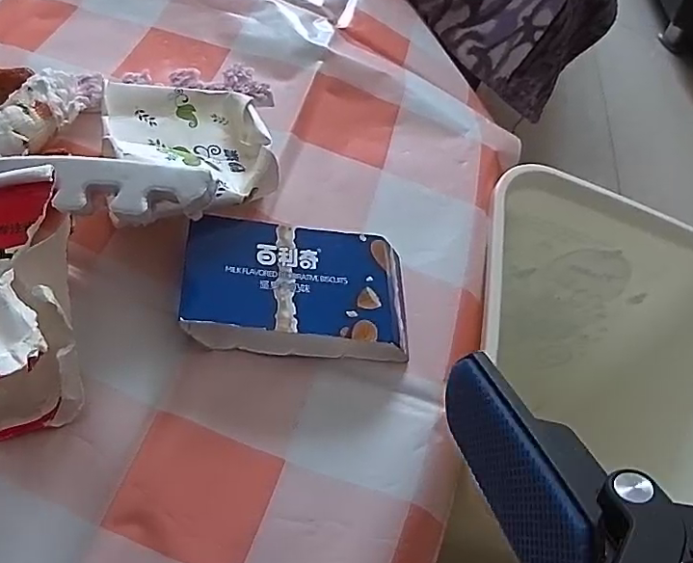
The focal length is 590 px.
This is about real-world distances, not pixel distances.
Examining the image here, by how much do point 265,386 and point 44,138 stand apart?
0.520 ft

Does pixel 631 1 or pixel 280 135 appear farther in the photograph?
pixel 631 1

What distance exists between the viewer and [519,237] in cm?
40.6

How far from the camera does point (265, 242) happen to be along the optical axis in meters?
0.261

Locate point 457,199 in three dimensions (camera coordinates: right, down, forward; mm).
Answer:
(64, -45, 332)

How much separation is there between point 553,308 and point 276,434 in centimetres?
30.0

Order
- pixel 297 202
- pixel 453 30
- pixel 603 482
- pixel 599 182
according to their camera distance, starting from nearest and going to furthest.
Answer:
pixel 603 482, pixel 297 202, pixel 453 30, pixel 599 182

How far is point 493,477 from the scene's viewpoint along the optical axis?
0.330ft

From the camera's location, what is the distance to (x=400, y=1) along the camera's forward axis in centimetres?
45.9

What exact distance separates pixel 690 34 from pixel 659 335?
97.7cm

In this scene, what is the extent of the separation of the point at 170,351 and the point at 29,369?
0.224 ft

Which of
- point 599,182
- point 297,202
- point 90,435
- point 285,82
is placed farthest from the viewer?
point 599,182

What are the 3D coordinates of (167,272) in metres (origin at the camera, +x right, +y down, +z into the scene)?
(-0.081, -0.004, 0.263)

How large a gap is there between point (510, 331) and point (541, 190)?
16.3 centimetres

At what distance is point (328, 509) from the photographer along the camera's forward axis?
0.229 m

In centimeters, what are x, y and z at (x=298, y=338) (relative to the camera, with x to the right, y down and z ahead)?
(-2.0, 2.4, 24.6)

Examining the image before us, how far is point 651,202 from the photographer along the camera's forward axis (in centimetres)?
81.4

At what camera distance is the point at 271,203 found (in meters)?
0.297

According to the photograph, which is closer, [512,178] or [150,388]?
[150,388]

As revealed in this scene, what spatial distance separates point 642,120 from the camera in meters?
0.927

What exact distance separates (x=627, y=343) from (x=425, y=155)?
0.268 m

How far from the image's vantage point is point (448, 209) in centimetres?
32.5

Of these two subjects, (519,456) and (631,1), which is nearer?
(519,456)
